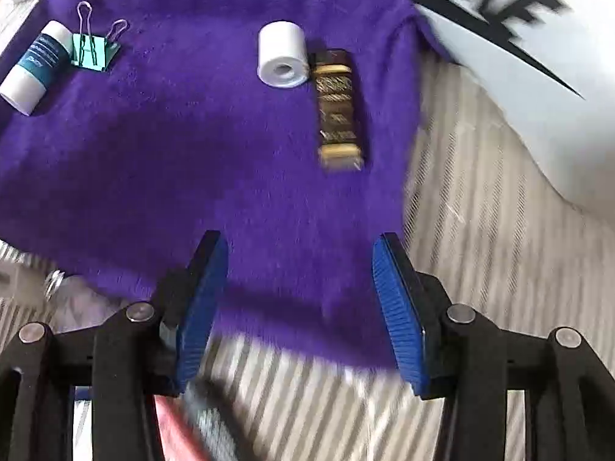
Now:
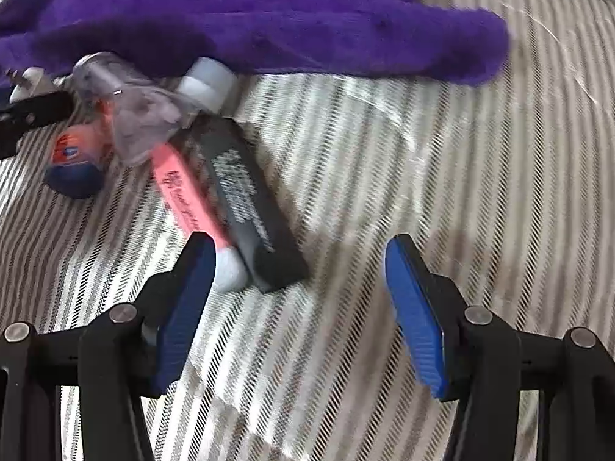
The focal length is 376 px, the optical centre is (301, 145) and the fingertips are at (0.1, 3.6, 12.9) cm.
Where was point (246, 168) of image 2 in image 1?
[226, 424]
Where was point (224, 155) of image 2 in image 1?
[207, 412]
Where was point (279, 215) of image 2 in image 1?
out of view
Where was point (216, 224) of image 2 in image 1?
out of view
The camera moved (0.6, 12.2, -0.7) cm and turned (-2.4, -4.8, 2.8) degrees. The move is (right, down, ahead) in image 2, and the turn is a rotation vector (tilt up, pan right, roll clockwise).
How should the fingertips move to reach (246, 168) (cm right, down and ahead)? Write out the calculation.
Match in image 1: (226, 424)
Lens distortion: too large to triangulate
Depth by eye ~ 15.7 cm
Right of the camera = (x - centre x) * depth / focal length = (246 - 301) * 15.7 / 376 = -2.3 cm
Down from the camera = (y - centre y) * depth / focal length = (168 - 145) * 15.7 / 376 = 1.0 cm
From the fingertips = (right, down, depth) - fingertips = (-2.3, 1.0, 15.7) - (0.1, 3.6, 12.9) = (-2.4, -2.6, 2.8) cm
Between the fingers? no
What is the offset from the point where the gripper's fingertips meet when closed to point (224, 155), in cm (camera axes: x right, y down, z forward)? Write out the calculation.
Match in image 1: (207, 412)
Lens distortion: too large to triangulate
Depth by eye ~ 16.0 cm
Right of the camera = (x - centre x) * depth / focal length = (224 - 301) * 16.0 / 376 = -3.3 cm
Down from the camera = (y - centre y) * depth / focal length = (155 - 145) * 16.0 / 376 = 0.4 cm
From the fingertips = (right, down, depth) - fingertips = (-3.3, 0.4, 16.0) - (0.1, 3.6, 12.9) = (-3.4, -3.2, 3.1) cm
Between the fingers? no
